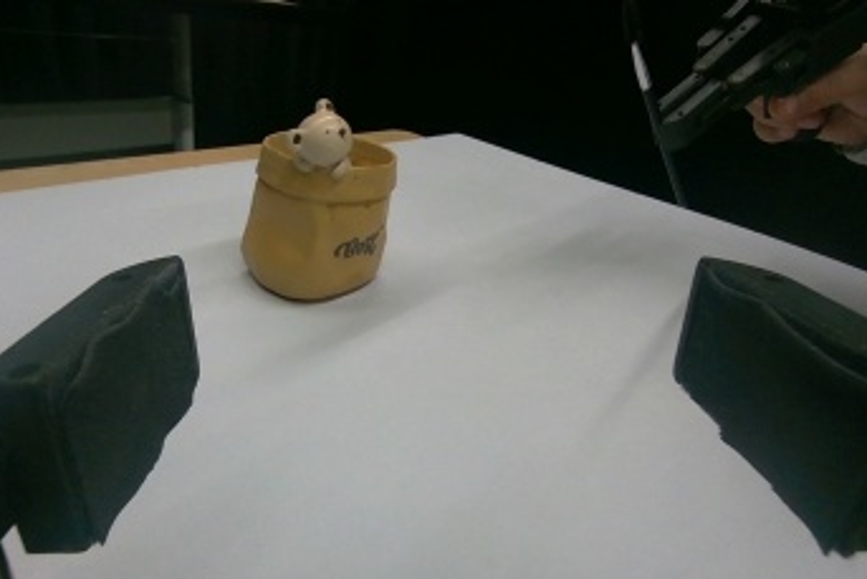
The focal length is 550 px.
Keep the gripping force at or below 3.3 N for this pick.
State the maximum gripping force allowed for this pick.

The maximum gripping force allowed is 3.3 N.

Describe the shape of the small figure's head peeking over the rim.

The head is rounded, like a ball.

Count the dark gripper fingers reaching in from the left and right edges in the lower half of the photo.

There are two dark gripper fingers.

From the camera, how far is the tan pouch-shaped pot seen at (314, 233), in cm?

~29.2 cm.

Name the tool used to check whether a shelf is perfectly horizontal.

a spirit level

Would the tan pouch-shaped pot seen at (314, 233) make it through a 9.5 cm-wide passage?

Yes.

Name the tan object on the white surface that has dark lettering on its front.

a sack-shaped pot

